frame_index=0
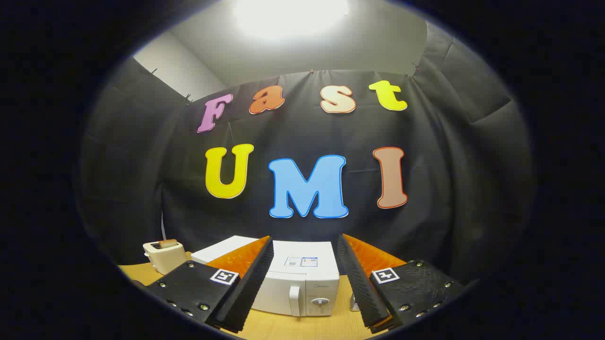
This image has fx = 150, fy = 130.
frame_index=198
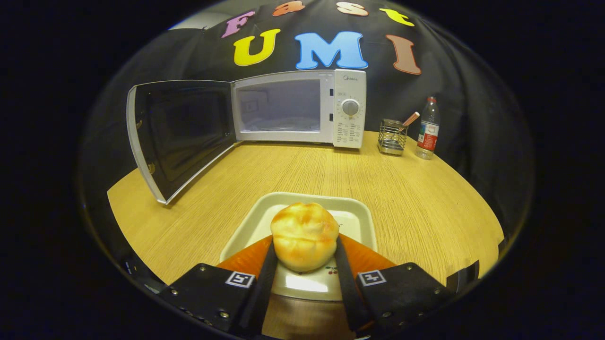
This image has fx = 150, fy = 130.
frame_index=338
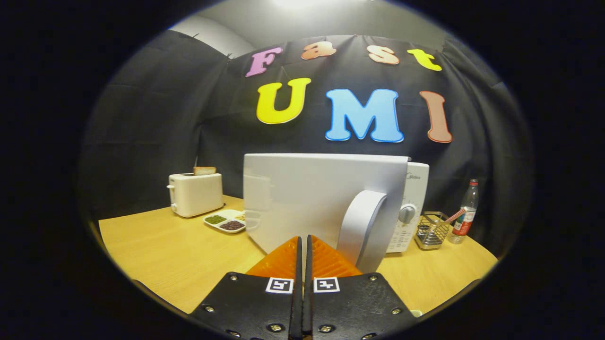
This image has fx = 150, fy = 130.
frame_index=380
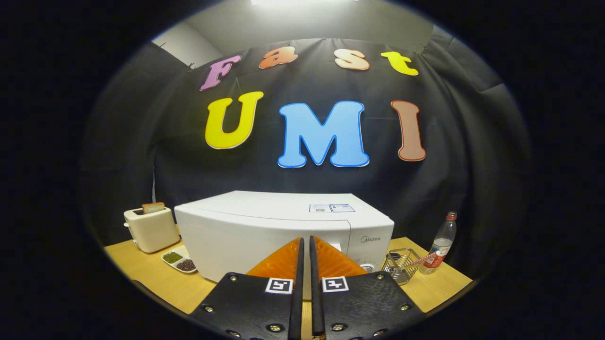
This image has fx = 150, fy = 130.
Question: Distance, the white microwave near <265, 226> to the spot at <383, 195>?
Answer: about 47.1 centimeters

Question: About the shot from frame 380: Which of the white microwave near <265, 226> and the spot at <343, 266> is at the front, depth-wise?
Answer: the spot at <343, 266>

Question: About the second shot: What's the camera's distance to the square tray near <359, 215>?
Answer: about 19.7 centimeters

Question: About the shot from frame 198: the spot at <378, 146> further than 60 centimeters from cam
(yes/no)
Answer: no

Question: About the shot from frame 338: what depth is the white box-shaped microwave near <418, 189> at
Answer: about 25.0 centimeters

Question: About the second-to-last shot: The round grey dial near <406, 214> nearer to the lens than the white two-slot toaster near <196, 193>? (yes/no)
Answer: yes

